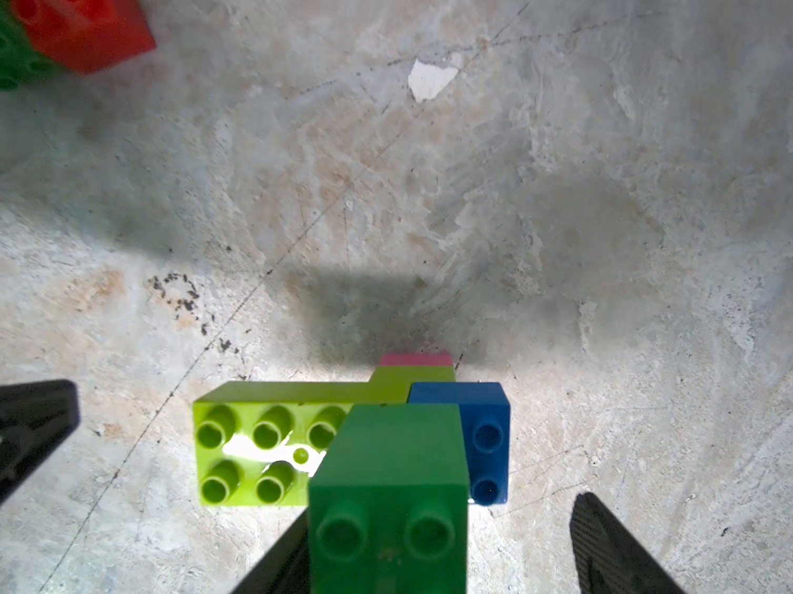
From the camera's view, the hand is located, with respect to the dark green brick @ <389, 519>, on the right.
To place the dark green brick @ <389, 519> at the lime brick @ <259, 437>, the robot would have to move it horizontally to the left in the image.
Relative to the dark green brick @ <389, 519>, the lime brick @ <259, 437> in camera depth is farther.
